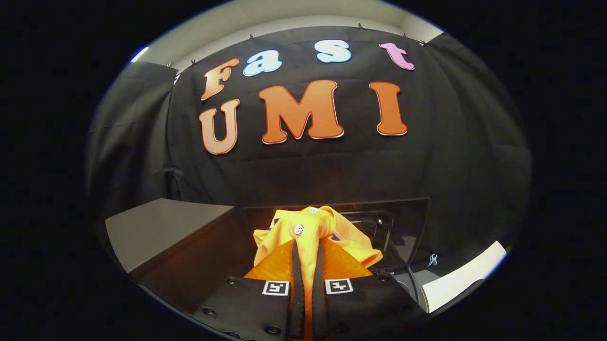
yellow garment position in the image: 313,232
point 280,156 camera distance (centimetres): 71.5
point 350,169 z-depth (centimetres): 68.1
